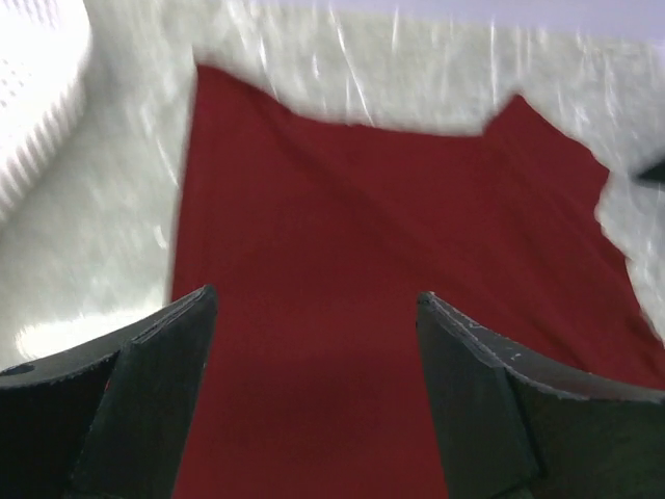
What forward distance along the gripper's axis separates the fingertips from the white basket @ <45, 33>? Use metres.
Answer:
Around 0.288 m.
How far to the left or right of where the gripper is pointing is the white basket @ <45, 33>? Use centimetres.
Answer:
24.9 cm to the left.
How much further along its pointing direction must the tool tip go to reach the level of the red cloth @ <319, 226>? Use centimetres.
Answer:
Around 20.2 cm.
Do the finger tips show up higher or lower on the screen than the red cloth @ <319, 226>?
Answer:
Lower.
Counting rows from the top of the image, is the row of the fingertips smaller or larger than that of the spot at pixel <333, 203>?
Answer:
Larger.
